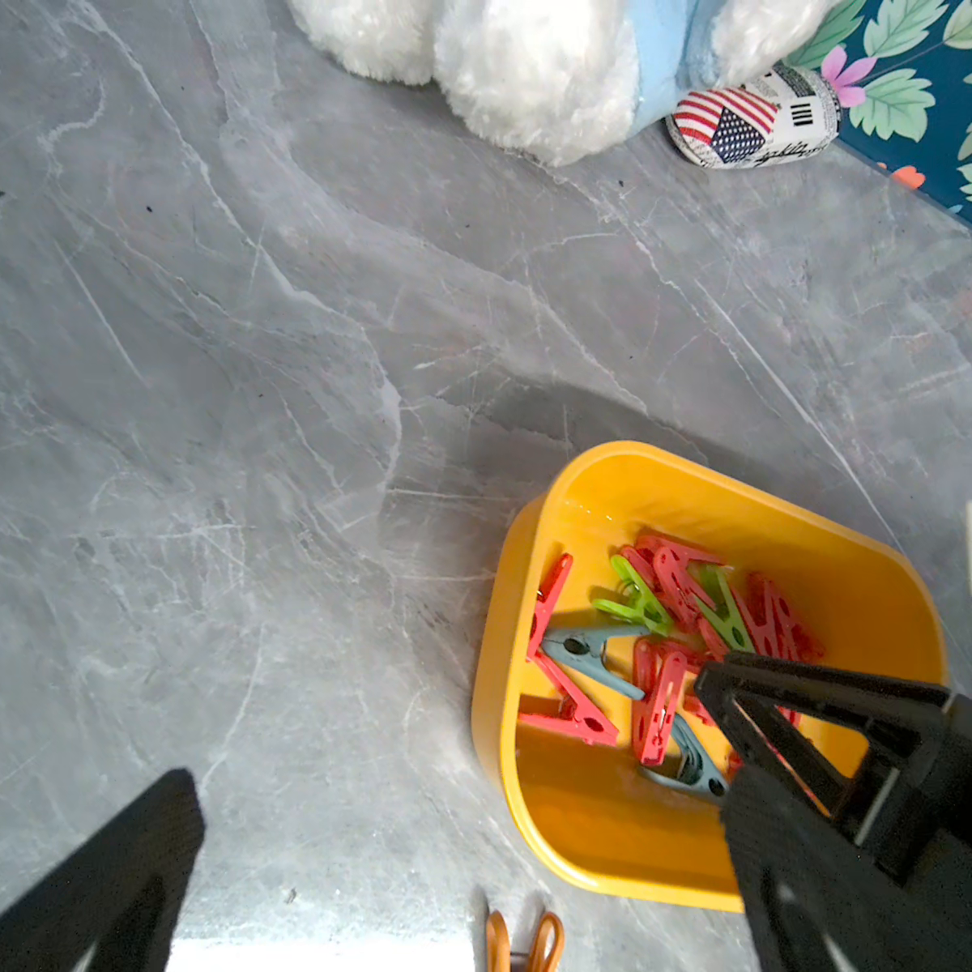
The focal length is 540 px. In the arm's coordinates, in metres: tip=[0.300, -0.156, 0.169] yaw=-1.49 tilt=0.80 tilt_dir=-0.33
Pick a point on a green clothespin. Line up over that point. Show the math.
Green clothespin: pixel (641, 612)
Going straight down, the gripper lands at: (338, 701)
Offset right in the picture ≈ 0.151 m
Offset up in the picture ≈ 0.036 m
Picture right, in the arm's axes = (cos(yaw), sin(yaw)) = (cos(-1.49), sin(-1.49)) = (0.081, -0.997)
Picture up, in the arm's axes = (-sin(yaw), cos(yaw)) = (0.997, 0.081)
Move = offset right × picture right + offset up × picture up = 0.151 × (0.081, -0.997) + 0.036 × (0.997, 0.081) = (0.048, -0.148) m
New position = tip + move = (0.300, -0.156) + (0.048, -0.148) = (0.348, -0.304) m
Distance to move = √(0.048² + (-0.148)²) = 0.156 m
Already lined up (within 0.02 m)? 0.156 ≥ 0.02, so no
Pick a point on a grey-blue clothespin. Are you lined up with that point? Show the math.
Grey-blue clothespin: pixel (577, 645)
Going straight down, the gripper lands at: (338, 701)
Offset right in the picture ≈ 0.113 m
Offset up in the picture ≈ 0.020 m
Picture right, in the arm's axes = (cos(yaw), sin(yaw)) = (cos(-1.49), sin(-1.49)) = (0.081, -0.997)
Picture up, in the arm's axes = (-sin(yaw), cos(yaw)) = (0.997, 0.081)
Move = offset right × picture right + offset up × picture up = 0.113 × (0.081, -0.997) + 0.020 × (0.997, 0.081) = (0.029, -0.111) m
New position = tip + move = (0.300, -0.156) + (0.029, -0.111) = (0.329, -0.267) m
Distance to move = √(0.029² + (-0.111)²) = 0.115 m
Lined up (within 0.02 m)? 0.115 ≥ 0.02, so no
